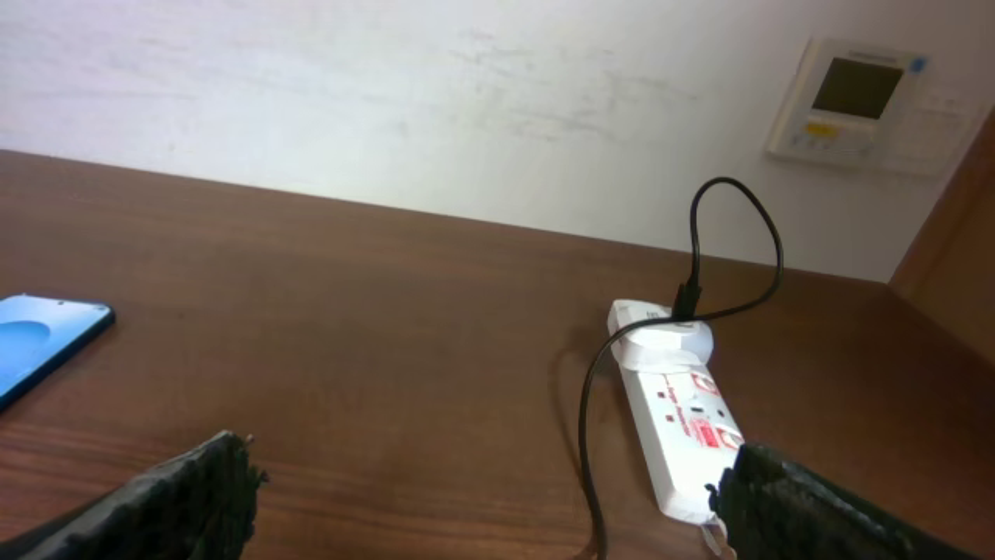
The left/right gap between the gripper fingers and the phone measures 296 millimeters left.
